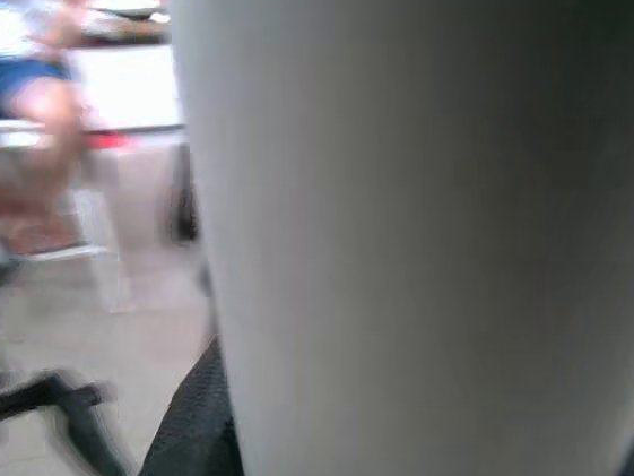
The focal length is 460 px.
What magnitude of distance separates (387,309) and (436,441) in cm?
2.1

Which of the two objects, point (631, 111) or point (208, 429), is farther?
point (208, 429)

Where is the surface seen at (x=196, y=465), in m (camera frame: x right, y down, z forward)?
(-0.017, 0.031, 0.064)

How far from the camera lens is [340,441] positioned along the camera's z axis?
63 millimetres

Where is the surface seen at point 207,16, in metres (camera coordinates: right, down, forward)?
(-0.011, -0.023, 0.047)

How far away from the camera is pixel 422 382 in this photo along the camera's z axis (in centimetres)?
5.7

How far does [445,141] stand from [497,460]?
44 mm

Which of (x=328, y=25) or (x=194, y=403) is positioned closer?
(x=328, y=25)

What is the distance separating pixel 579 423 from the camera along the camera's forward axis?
59 mm

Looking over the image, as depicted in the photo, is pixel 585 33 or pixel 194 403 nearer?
pixel 585 33

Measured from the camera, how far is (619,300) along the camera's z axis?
52mm

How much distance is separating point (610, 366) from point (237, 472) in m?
0.054

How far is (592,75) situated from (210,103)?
3.9 cm

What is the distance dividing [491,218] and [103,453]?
27.3 cm

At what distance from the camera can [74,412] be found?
0.860 feet

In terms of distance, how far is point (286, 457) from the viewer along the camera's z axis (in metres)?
0.067

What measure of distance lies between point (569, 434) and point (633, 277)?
0.93 inches

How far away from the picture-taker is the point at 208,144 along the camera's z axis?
0.178 feet

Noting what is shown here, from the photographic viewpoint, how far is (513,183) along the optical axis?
46mm

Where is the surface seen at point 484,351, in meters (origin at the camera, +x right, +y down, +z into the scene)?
(0.020, 0.014, 0.054)

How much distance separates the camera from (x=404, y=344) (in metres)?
0.055
